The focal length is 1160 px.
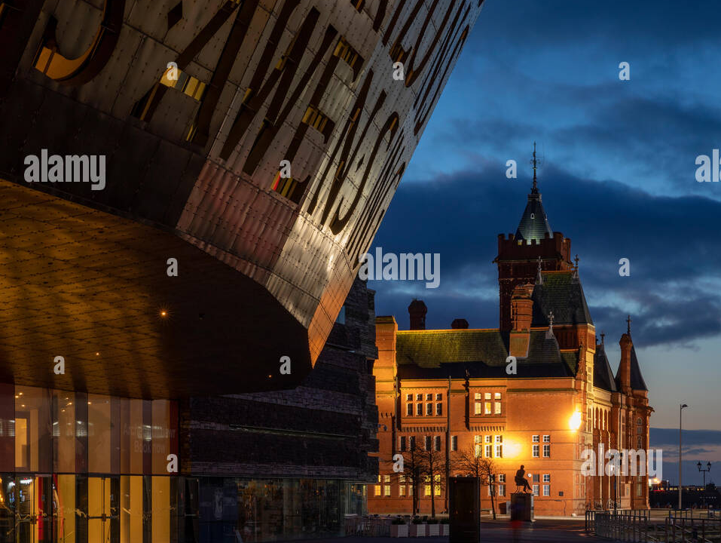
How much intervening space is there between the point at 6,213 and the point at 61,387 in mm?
19945

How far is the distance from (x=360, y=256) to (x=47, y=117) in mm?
15746

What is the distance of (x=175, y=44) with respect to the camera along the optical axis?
51.0 feet

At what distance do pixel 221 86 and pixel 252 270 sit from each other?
362 cm

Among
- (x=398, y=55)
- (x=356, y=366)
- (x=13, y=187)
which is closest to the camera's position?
(x=13, y=187)

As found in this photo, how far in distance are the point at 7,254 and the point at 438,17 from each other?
37.3ft

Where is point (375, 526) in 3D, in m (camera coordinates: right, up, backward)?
(0.64, -10.98, -49.88)

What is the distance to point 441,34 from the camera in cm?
2601

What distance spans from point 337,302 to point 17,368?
8.58 meters

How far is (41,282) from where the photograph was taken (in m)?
19.2

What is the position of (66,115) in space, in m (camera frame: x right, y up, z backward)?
(-3.52, 1.87, -14.14)

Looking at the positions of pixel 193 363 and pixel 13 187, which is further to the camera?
pixel 193 363

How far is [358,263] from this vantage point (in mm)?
29550

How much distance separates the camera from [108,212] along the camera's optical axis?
1494 centimetres

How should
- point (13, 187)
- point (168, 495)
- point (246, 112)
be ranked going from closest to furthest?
point (13, 187), point (246, 112), point (168, 495)

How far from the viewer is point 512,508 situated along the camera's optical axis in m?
36.1

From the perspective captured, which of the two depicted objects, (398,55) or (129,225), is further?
(398,55)

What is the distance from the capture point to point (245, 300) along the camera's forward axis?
68.7 ft

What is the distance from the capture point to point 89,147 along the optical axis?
48.0 feet

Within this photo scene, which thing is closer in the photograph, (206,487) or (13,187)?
(13,187)

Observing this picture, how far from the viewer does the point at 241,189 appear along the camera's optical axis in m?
18.4

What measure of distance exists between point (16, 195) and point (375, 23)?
27.4 feet

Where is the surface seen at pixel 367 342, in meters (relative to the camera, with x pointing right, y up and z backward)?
(0.33, -3.43, -55.98)
